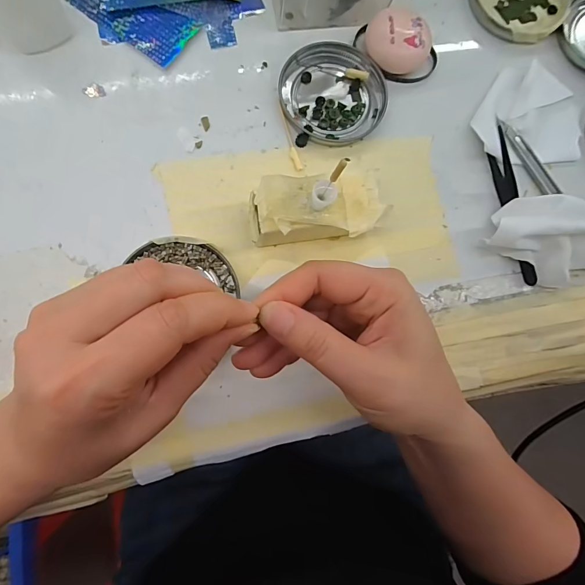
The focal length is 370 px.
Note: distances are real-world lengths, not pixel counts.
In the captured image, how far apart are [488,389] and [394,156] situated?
0.179 metres

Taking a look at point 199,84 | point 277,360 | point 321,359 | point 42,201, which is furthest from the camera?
point 199,84

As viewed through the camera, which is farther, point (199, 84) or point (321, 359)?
point (199, 84)

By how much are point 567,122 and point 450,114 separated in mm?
94

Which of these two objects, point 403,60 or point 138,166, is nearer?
point 138,166

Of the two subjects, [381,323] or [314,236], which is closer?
[381,323]

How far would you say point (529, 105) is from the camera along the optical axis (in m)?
0.292

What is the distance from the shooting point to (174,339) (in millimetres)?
131

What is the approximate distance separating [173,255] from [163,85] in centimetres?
13.0

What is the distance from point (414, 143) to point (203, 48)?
6.88 inches

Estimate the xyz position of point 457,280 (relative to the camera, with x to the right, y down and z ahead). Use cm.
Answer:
(11.7, -0.8, 27.2)

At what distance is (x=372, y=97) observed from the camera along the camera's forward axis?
0.932 ft

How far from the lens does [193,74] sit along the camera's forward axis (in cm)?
26.5

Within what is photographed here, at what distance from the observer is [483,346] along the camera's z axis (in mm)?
267

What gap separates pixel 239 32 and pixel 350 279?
0.741 feet

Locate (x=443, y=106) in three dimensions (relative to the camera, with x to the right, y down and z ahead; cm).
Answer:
(11.5, -14.4, 29.0)

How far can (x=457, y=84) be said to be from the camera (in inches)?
11.48

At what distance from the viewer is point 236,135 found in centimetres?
26.3

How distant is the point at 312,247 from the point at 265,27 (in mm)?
178

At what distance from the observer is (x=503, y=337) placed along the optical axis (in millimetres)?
269

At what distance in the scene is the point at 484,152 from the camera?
28.5 cm

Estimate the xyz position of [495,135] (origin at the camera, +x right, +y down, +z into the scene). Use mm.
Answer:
(151, -119, 287)

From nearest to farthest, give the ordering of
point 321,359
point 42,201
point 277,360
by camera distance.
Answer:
1. point 321,359
2. point 277,360
3. point 42,201
